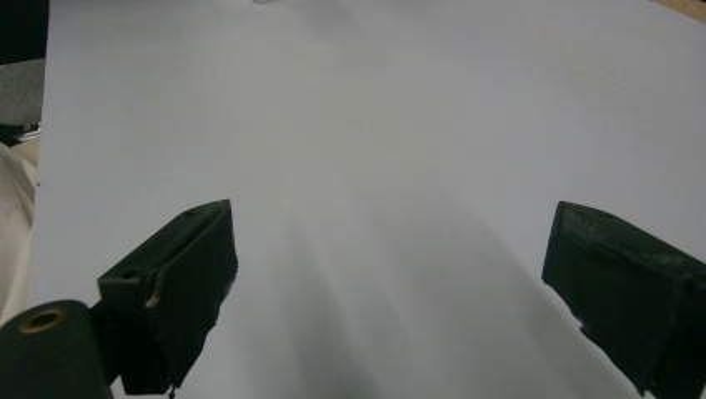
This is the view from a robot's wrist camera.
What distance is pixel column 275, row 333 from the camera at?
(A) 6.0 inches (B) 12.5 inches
(A)
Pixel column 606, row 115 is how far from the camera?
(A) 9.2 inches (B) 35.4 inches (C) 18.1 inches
(A)
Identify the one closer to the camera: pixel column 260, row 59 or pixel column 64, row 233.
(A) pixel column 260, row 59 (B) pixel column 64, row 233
(B)
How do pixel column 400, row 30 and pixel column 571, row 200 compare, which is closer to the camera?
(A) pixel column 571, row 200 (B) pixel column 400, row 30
(A)
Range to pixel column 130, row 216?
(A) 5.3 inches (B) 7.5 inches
(B)
